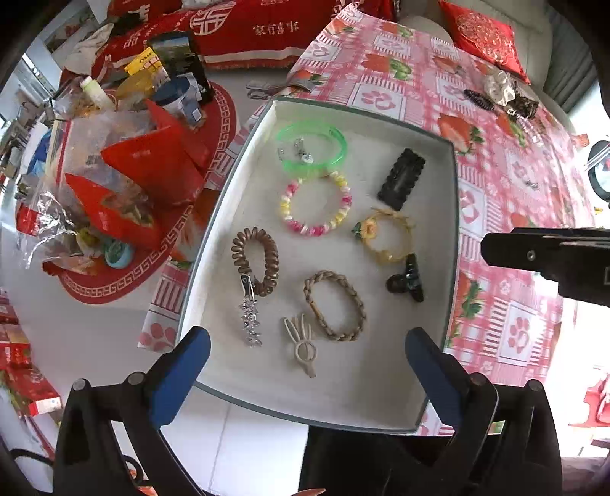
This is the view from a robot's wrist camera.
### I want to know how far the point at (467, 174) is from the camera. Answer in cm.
about 23.2cm

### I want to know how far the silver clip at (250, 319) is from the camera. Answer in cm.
about 18.5cm

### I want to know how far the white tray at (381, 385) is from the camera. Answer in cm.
about 18.0cm

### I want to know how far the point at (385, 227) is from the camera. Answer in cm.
about 21.2cm

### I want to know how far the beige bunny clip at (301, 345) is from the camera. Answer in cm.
about 18.9cm

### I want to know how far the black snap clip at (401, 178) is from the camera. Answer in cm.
about 21.7cm

